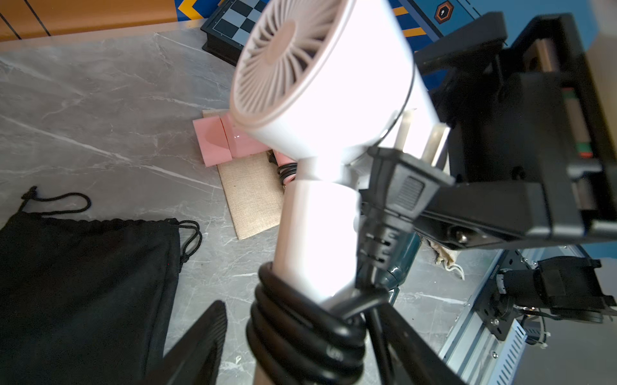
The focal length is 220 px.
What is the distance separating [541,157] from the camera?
3.36 inches

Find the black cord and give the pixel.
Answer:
(300, 326)

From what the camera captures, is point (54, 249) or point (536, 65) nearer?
point (536, 65)

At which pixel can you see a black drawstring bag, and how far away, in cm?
(83, 283), 21.3 cm

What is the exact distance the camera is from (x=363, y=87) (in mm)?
67

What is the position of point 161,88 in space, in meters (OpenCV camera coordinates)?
(-0.233, -0.158, 0.359)

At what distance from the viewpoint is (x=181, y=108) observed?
358mm

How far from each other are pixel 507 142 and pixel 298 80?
0.107 m

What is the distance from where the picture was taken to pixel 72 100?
0.308m

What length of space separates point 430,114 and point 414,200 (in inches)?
1.41

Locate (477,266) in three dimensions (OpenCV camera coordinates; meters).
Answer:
(0.357, 0.148, 0.439)

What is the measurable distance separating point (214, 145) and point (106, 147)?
0.148 m

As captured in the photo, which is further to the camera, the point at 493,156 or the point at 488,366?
the point at 488,366

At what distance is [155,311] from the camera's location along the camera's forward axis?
0.239 metres

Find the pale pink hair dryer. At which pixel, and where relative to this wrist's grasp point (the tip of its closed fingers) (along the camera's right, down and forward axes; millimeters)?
(216,139), offset (-123, -117, 216)

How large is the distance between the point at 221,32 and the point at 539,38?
43.6cm

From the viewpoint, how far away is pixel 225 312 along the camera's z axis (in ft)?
0.275

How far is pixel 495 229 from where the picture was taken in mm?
85

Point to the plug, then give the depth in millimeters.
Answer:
[400, 186], 74 millimeters

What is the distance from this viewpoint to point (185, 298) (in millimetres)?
270

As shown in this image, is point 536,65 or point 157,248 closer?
point 536,65
